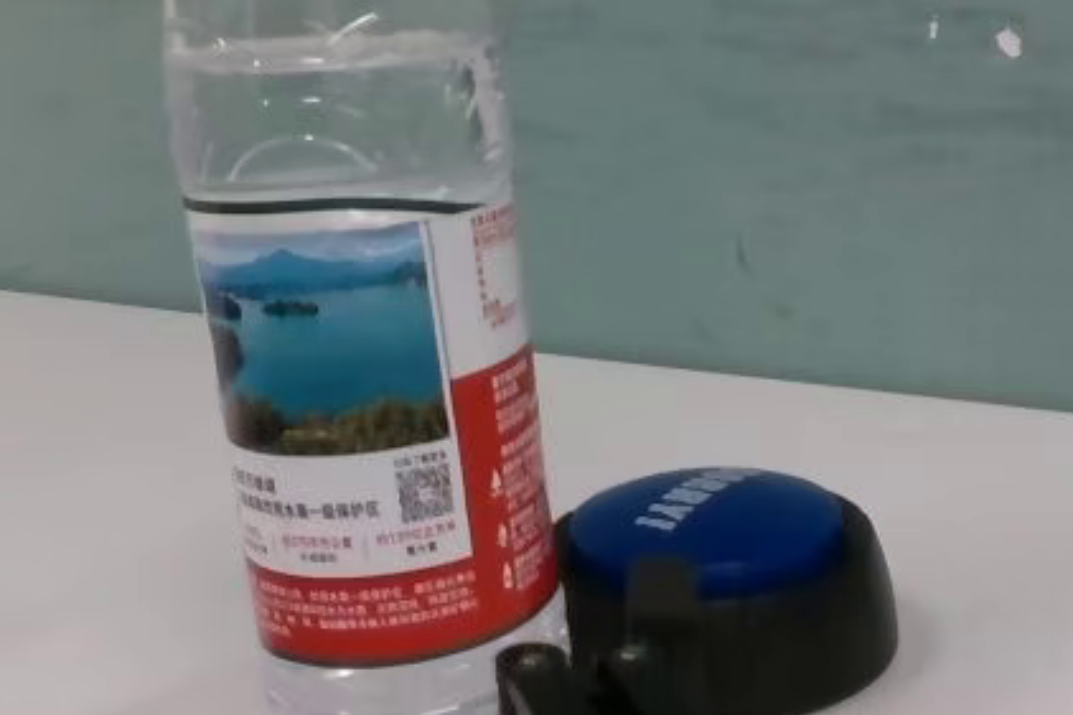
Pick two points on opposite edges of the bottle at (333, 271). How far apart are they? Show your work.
True size ≈ 5.8 cm
Endpoints: (205, 294), (513, 240)
Size in pixels = √((513 - 205)² + (294 - 240)²) = 313 px
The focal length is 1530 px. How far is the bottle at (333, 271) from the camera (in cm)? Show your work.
Distance = focal length · true size / size in pixels = 1530 · 5.8 / 313 = 28.4 cm
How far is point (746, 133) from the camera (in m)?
0.57
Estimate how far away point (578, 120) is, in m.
0.62
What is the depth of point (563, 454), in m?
0.53
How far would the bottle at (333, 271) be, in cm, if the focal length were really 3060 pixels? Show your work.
Distance = focal length · true size / size in pixels = 3060 · 5.8 / 313 = 56.7 cm
